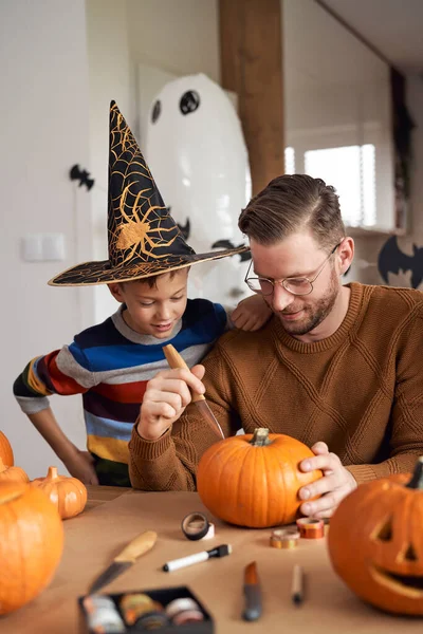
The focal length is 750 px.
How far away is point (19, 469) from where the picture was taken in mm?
1276

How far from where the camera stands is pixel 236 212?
9.97ft

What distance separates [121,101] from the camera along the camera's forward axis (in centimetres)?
316

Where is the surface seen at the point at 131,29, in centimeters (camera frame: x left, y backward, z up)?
(34, -324, 124)

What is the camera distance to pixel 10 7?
3.15 metres

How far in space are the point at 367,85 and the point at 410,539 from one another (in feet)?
15.3

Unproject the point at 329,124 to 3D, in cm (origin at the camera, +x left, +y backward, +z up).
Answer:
(-69, -442, 114)

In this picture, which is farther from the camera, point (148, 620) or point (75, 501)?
point (75, 501)

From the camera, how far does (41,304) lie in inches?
123

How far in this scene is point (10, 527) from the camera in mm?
807

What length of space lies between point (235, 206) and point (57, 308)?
837mm

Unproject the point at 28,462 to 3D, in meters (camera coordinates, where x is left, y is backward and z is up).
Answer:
(0.78, -3.18, -0.62)

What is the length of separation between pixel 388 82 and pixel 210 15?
2237 millimetres

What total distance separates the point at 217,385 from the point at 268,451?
47 cm

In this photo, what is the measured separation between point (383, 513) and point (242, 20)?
3.33 meters

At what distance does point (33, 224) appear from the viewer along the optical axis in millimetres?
3127

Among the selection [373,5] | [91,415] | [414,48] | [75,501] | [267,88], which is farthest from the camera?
[414,48]

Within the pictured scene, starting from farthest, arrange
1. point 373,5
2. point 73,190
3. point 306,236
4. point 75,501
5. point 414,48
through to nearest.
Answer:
point 414,48
point 373,5
point 73,190
point 306,236
point 75,501

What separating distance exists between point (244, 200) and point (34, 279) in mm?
934

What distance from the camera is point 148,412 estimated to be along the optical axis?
1.25m

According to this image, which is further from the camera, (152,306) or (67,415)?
(67,415)

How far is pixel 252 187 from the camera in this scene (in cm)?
357

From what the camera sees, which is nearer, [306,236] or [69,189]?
[306,236]
